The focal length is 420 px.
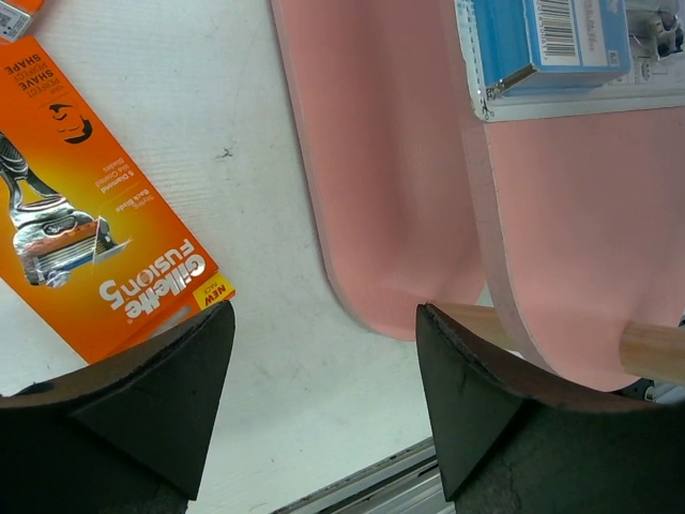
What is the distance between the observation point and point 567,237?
208 millimetres

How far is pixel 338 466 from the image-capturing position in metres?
0.37

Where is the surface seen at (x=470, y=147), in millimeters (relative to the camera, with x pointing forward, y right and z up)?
(188, 58, 51)

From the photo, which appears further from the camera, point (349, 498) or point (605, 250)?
point (349, 498)

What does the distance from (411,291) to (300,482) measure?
0.19 meters

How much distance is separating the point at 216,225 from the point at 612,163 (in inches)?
10.16

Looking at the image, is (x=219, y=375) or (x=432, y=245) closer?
(x=219, y=375)

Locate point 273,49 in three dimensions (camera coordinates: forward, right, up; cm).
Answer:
(33.5, -5.3, 17.0)

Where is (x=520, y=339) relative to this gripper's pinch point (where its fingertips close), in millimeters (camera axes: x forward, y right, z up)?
(52, 92, -20)

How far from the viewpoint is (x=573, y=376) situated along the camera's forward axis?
210 mm

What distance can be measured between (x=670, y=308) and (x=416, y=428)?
240 millimetres

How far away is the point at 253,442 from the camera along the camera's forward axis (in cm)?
33.1

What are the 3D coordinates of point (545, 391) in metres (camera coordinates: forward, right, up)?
(0.074, 0.036, -0.023)

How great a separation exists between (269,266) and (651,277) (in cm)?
25.7

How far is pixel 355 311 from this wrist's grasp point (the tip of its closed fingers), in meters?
0.20

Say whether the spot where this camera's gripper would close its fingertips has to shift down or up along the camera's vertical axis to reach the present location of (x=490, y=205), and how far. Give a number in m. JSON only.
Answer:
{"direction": "up", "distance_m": 0.042}

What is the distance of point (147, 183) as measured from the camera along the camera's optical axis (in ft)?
0.89

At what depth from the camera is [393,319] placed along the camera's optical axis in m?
0.36

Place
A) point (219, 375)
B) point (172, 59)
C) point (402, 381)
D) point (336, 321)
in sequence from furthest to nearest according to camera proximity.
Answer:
point (402, 381), point (336, 321), point (172, 59), point (219, 375)

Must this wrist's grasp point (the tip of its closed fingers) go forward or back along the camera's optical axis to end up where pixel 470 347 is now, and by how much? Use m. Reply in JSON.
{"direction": "back", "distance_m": 0.049}

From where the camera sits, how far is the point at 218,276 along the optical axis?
30.1 centimetres

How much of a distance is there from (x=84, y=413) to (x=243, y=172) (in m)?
0.28

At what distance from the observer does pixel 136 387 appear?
79 millimetres

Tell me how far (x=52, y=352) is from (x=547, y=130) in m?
0.32

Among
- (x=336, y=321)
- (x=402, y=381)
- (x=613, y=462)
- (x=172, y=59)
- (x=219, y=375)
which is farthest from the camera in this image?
(x=402, y=381)

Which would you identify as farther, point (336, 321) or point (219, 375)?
point (336, 321)

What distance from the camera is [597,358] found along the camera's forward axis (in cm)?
22.0
